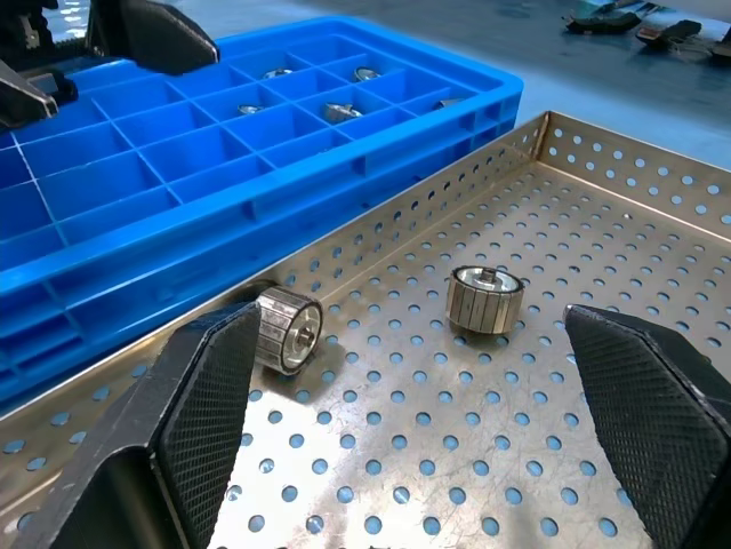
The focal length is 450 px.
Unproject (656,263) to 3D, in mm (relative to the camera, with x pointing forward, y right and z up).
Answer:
(255, 174, 7)

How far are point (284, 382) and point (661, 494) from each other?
0.156m

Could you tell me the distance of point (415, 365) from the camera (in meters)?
0.209

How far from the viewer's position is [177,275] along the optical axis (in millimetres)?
200

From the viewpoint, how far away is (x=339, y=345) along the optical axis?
0.217 m

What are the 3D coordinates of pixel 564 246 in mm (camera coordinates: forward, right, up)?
(271, 128, 18)

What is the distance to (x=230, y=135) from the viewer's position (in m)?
0.286

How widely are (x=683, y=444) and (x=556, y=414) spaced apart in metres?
0.136

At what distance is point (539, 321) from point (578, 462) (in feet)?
0.242

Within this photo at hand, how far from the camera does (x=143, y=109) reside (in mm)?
346

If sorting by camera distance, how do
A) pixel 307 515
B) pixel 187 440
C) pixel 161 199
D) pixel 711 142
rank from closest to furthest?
pixel 187 440 < pixel 307 515 < pixel 161 199 < pixel 711 142

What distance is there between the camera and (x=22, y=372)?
0.177 meters

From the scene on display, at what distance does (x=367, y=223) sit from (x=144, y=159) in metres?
0.139

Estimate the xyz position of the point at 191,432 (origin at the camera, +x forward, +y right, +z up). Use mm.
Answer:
(65, -24, -23)

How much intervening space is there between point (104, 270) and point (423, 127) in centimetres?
18.1

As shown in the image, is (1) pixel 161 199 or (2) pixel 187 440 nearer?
(2) pixel 187 440

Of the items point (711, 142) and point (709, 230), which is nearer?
point (709, 230)

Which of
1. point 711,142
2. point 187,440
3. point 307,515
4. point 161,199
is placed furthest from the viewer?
point 711,142

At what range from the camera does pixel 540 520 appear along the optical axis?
6.29 inches

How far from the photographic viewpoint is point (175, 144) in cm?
28.0

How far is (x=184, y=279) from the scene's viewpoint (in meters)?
0.205

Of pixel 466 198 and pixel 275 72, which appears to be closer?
pixel 466 198

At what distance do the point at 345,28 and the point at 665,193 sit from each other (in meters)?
0.313
